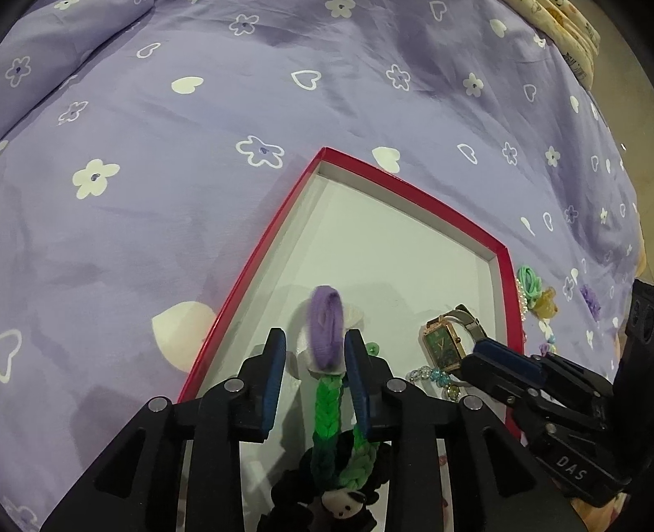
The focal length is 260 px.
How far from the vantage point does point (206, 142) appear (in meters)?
0.181

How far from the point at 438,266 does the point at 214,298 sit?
17.8cm

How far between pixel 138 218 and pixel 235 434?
0.147 metres

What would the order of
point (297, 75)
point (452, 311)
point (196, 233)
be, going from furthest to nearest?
point (297, 75) → point (452, 311) → point (196, 233)

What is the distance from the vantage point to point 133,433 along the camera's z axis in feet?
0.153

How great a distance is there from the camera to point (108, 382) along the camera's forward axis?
0.086 metres

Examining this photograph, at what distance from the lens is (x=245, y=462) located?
0.096 metres

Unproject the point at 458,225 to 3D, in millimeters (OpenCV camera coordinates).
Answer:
(129, -40, 228)

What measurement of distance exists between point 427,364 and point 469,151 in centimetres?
30.9

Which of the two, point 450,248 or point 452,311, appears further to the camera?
point 450,248

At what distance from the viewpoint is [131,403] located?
88 mm

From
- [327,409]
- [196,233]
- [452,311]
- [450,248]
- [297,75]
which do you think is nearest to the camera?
[327,409]

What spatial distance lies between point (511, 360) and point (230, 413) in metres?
0.150

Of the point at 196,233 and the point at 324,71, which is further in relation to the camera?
the point at 324,71

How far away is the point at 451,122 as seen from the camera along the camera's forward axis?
1.040 ft

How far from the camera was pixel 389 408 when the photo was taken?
0.237 ft

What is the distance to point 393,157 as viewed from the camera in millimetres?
272

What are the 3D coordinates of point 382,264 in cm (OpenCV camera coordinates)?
(4.1, -0.1, 19.0)

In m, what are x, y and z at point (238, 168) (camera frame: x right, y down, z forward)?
(-0.067, -0.075, 0.181)

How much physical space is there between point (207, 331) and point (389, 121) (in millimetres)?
300

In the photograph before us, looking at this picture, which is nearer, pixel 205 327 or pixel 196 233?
pixel 205 327

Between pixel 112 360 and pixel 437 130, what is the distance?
410 millimetres

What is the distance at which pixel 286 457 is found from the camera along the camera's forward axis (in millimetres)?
104
